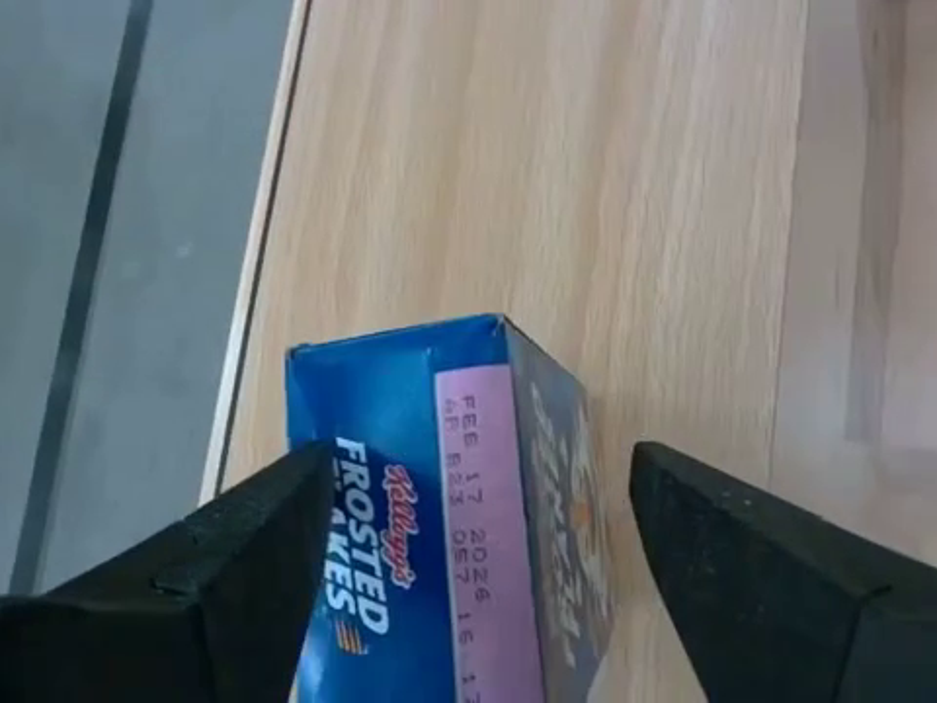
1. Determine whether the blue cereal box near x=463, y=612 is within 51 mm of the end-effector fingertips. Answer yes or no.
Yes.
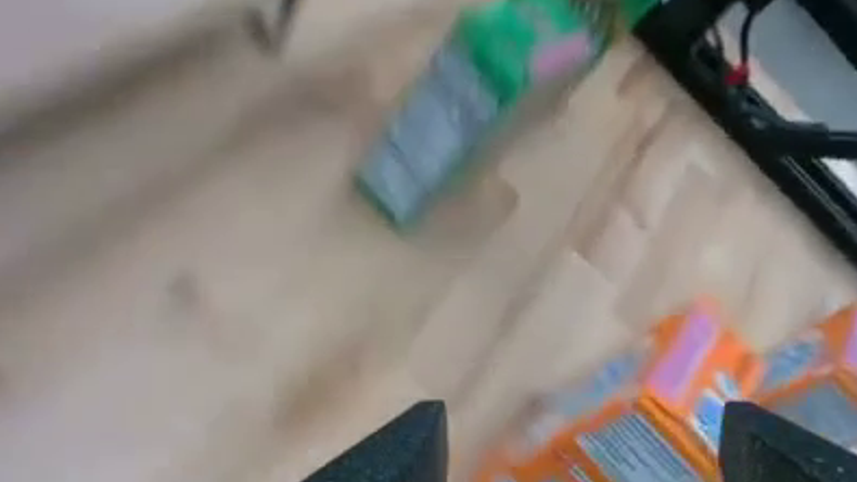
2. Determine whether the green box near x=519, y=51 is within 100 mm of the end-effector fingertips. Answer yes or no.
No.
